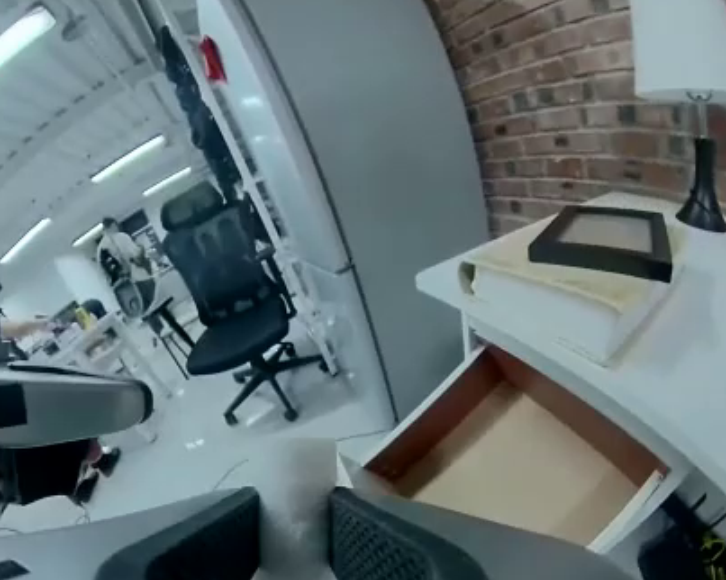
the spot at pixel (510, 433) camera distance (cm) = 38
camera range to the spot at pixel (204, 238) (cm) = 130
distance the spot at pixel (177, 141) to the spot at pixel (505, 137) (cm) = 451
measured depth of the spot at pixel (177, 141) (cm) = 345
distance camera to the spot at pixel (54, 265) (cm) = 277
